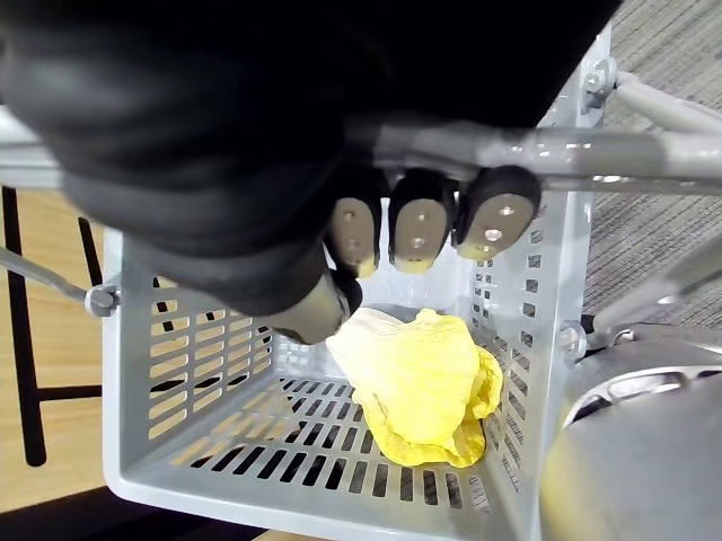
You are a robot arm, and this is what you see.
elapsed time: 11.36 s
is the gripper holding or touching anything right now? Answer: it looks like the thumb is touching or pinching the crumpled yellow and white item.
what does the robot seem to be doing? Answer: it seems to be picking up a soft item from a container or putting it in.
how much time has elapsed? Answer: 11.36 seconds
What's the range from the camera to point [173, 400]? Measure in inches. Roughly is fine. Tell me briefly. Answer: Depth: 10 inches.
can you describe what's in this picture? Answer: a black robot hand with pale fingertip pads is reaching over a light grey plastic basket with slotted sides. there's a crumpled yellow and white item inside it. around it you can see metal bars, a light wood surface on the left and grey carpet on the right.
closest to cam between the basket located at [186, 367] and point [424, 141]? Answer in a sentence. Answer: Pretty sure it's point [424, 141].
